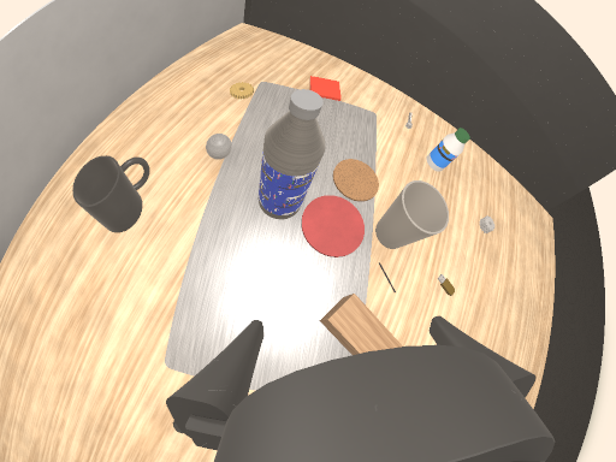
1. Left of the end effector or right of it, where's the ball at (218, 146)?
left
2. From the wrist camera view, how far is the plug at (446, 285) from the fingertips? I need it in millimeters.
369 mm away.
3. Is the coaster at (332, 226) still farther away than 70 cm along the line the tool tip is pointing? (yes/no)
no
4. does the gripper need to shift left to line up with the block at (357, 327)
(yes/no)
no
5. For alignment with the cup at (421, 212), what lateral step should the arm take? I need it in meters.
I'd say 0.151 m to the right.
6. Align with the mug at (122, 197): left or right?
Left, no doubt.
